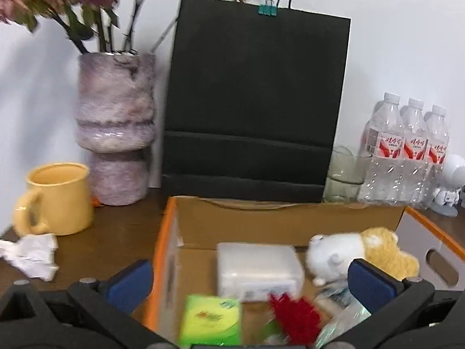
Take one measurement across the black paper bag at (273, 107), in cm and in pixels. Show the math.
Real span ≈ 25.3 cm
Opposite edges: (166, 94), (338, 115)
Span in pixels = √((338 − 166)² + (115 − 94)²) = 173 px
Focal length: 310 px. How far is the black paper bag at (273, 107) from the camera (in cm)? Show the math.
Depth = focal length × real span / span in pixels = 310 × 25.3 / 173 = 45.3 cm
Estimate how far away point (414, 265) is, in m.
0.301
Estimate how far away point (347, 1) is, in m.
0.482
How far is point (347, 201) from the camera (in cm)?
55.5
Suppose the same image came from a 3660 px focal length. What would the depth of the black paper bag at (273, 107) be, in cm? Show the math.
Depth = focal length × real span / span in pixels = 3660 × 25.3 / 173 = 535.2 cm
